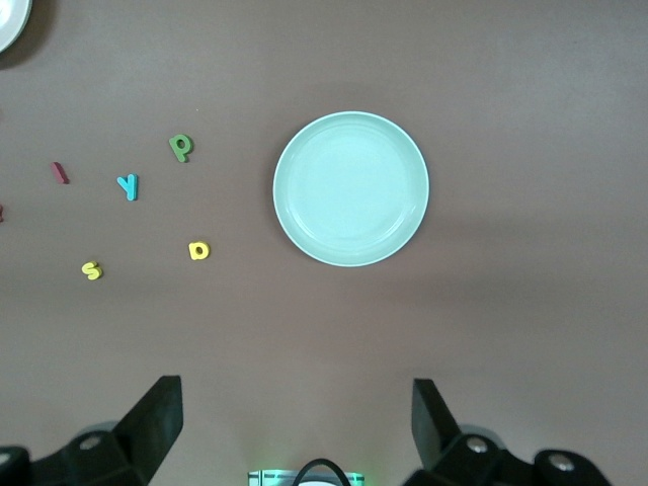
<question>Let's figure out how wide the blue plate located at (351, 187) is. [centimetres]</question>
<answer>Around 19.7 centimetres across.</answer>
